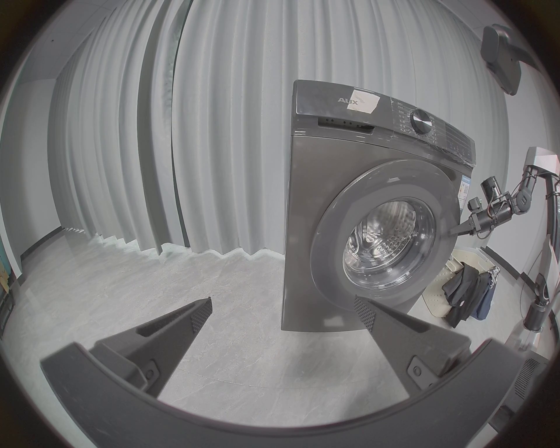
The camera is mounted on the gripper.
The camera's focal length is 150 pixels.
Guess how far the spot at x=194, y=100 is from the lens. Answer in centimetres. 66.9 cm or so.
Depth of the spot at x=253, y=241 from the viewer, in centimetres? Somewhere near 104.6 cm.
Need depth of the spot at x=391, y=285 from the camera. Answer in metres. Roughly 0.407 m from the viewpoint.
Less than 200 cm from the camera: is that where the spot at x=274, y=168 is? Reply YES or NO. YES
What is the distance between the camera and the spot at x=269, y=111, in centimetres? That's 71.8 cm.
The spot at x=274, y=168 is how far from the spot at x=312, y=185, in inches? That's roughly 22.9 in.
